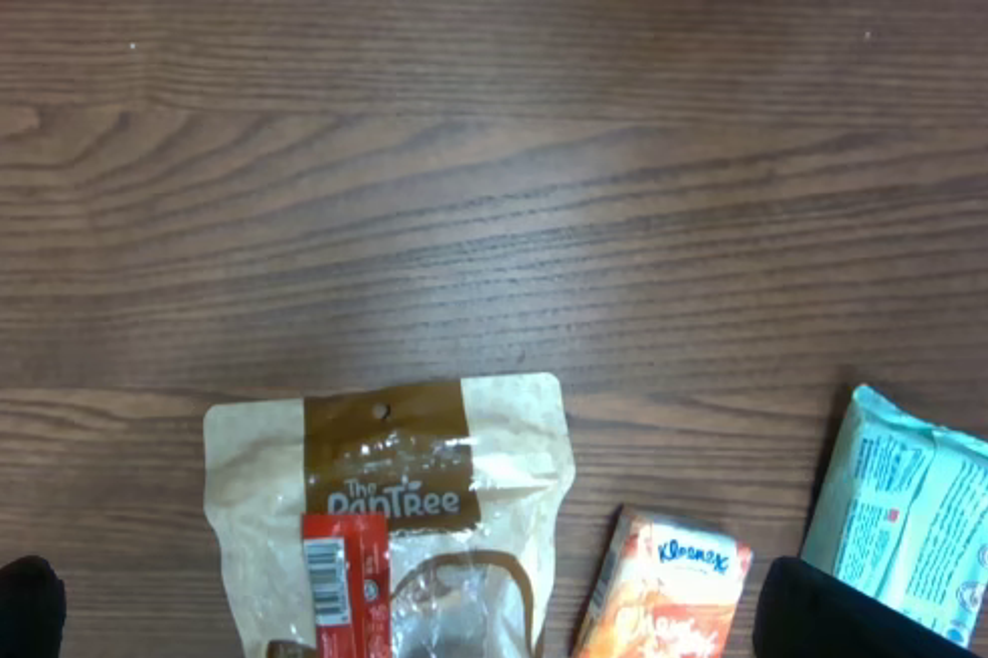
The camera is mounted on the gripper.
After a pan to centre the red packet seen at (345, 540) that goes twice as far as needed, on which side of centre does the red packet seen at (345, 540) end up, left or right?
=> right
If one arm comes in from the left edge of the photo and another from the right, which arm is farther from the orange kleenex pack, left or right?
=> left
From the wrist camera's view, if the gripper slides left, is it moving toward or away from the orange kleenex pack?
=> away from
